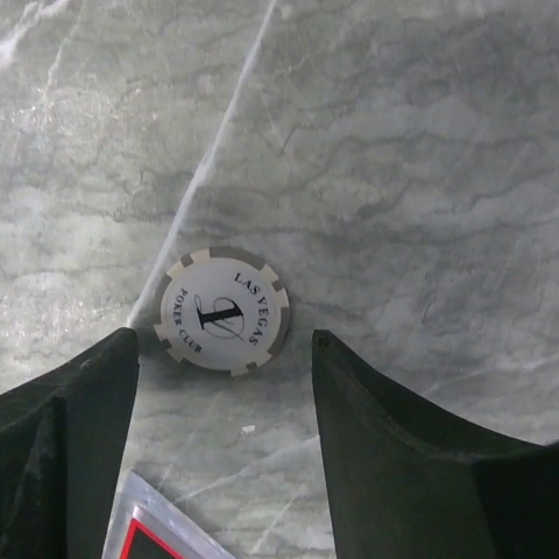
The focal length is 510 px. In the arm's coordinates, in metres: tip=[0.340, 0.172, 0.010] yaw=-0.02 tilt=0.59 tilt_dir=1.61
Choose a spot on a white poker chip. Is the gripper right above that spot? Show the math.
White poker chip: pixel (220, 328)
Spot straight below the gripper: (223, 336)
Error right in the picture ≈ -0.001 m
Error up in the picture ≈ 0.002 m
Picture right, in the arm's axes = (cos(yaw), sin(yaw)) = (cos(-0.02), sin(-0.02)) = (1.000, -0.020)
Picture up, in the arm's axes = (-sin(yaw), cos(yaw)) = (0.020, 1.000)
Move = error right · picture right + error up · picture up = -0.001 · (1.000, -0.020) + 0.002 · (0.020, 1.000) = (-0.001, 0.002) m
Target = tip + move = (0.340, 0.172) + (-0.001, 0.002) = (0.339, 0.174) m
Distance to move = √((-0.001)² + 0.002²) = 0.002 m
Lined up (within 0.02 m)? 0.002 < 0.02, so yes
